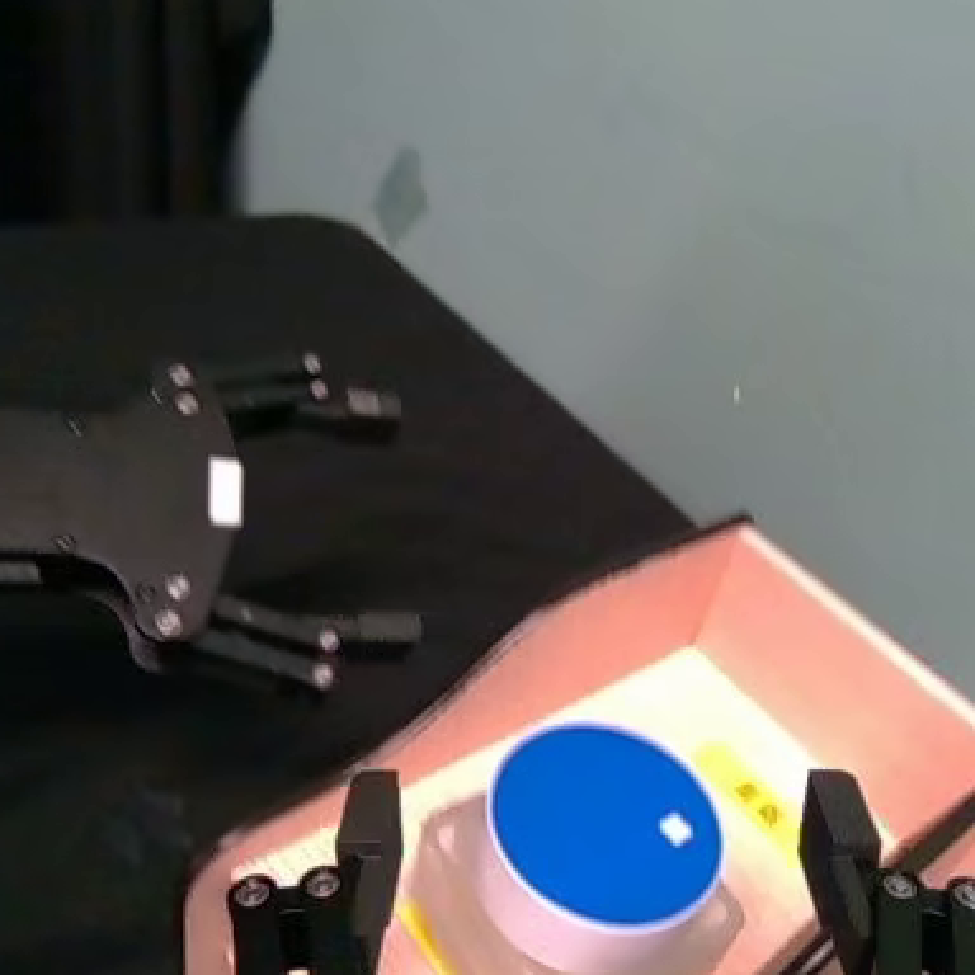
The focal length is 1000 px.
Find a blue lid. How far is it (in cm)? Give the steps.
Pixel: (603, 821)
Edge pixels: (522, 742), (689, 909)
Size in pixels = √((689 − 522)² + (909 − 742)²) = 236 px
Physical size ≈ 5.1 cm
Distance from the camera = focal length × physical size / size in pixels = 1000 × 5.1 / 236 = 21.6 cm
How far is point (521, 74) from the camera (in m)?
0.606
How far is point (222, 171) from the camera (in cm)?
99.1
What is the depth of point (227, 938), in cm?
26.4
